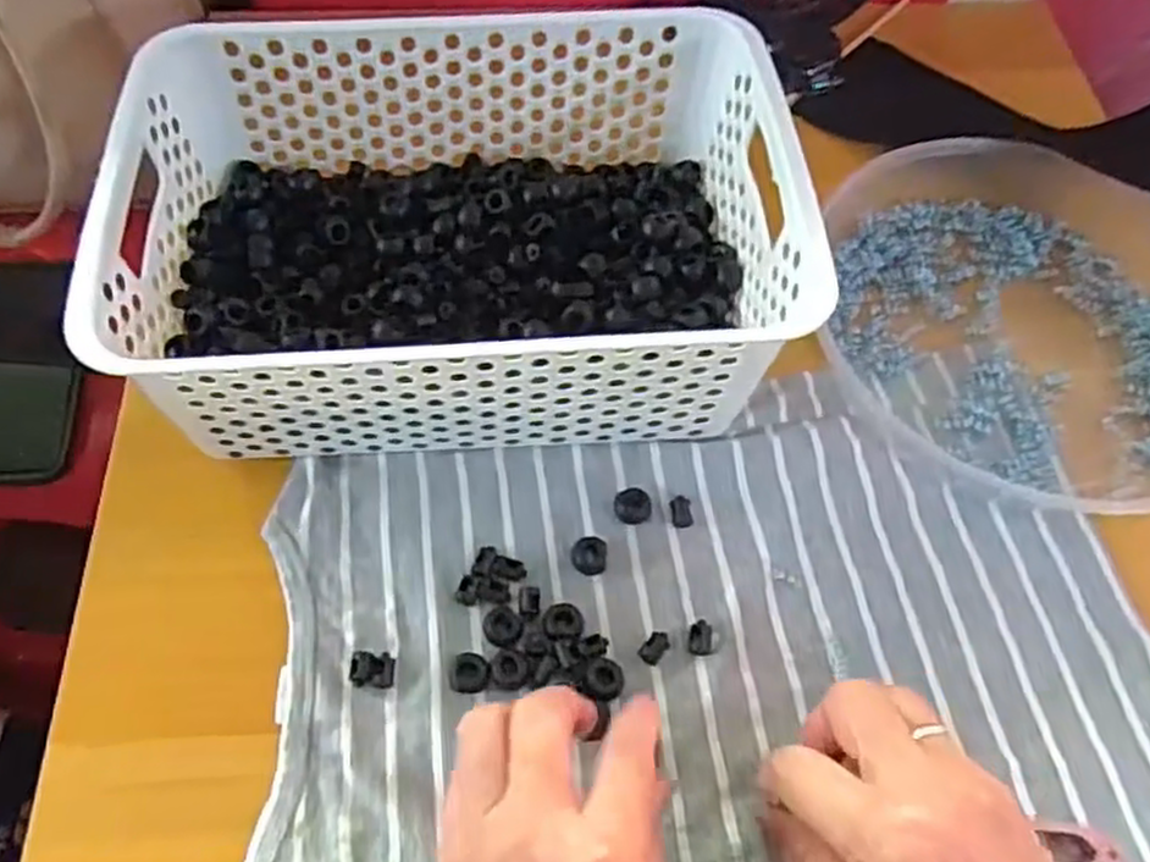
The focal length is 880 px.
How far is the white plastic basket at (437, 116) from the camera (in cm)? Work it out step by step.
Edge pixels: (66, 301), (837, 273)
Real size: about 38.6 cm
Size in pixels = sqrt((837 - 66)^2 + (301 - 273)^2) = 772 px
Distance = focal length * real size / size in pixels = 880 * 38.6 / 772 = 44.0 cm
